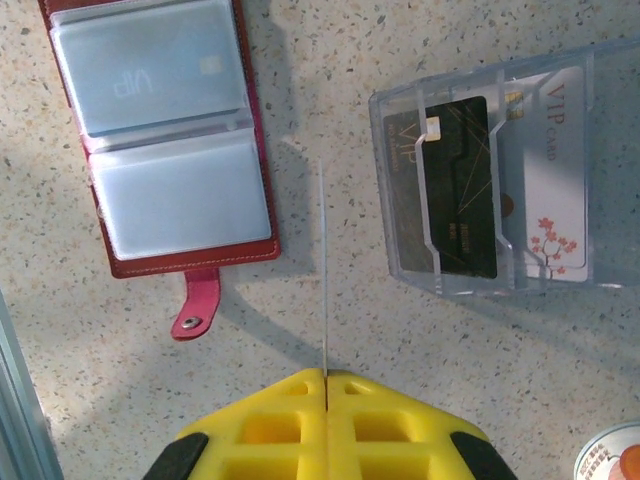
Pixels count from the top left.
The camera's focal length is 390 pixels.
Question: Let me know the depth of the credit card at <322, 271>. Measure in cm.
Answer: 23.7

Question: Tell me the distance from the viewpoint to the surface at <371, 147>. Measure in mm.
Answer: 220

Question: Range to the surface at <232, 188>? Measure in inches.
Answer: 8.6

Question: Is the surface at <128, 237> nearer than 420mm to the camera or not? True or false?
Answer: True.

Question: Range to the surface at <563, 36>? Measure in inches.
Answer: 8.0

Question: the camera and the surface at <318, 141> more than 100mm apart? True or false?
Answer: True.

